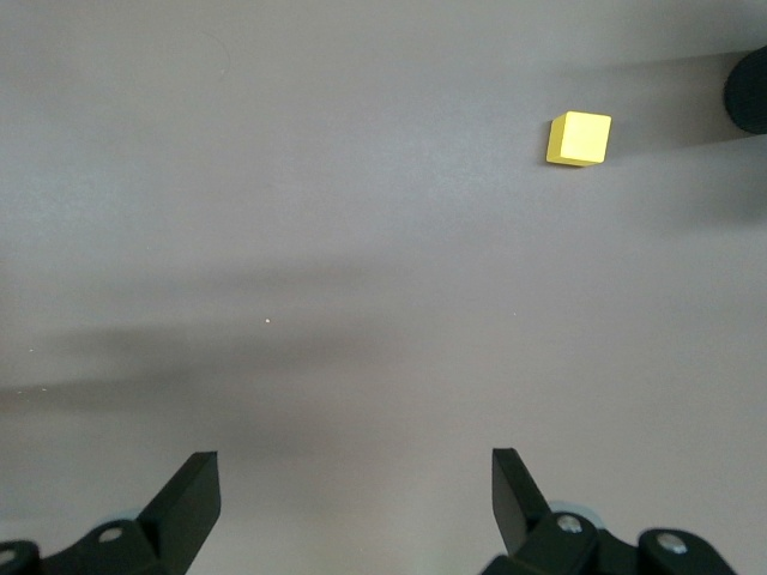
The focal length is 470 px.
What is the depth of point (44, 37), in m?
0.536
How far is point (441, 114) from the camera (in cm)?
54.7
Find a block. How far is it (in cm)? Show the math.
Pixel: (579, 139)
Opposite edges: (549, 135), (607, 142)
Apparent span = √((607 − 549)² + (142 − 135)²) = 58 px
Real span ≈ 6.4 cm
Depth = focal length × real span ÷ apparent span = 470 × 6.4 ÷ 58 = 51.9 cm
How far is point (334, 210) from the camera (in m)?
0.568
